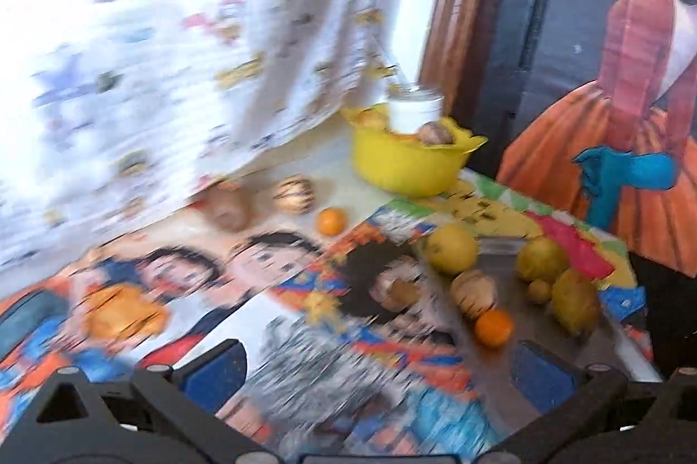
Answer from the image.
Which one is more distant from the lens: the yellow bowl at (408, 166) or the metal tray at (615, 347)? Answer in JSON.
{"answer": "yellow bowl"}
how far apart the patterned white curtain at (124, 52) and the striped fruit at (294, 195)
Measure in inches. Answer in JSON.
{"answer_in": 10.4}
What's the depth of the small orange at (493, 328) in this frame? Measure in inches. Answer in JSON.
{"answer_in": 13.6}
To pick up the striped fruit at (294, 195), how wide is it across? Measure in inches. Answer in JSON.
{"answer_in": 2.0}
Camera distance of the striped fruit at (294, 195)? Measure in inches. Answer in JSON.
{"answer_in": 18.4}
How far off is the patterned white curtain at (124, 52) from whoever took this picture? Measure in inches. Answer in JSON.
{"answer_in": 9.2}
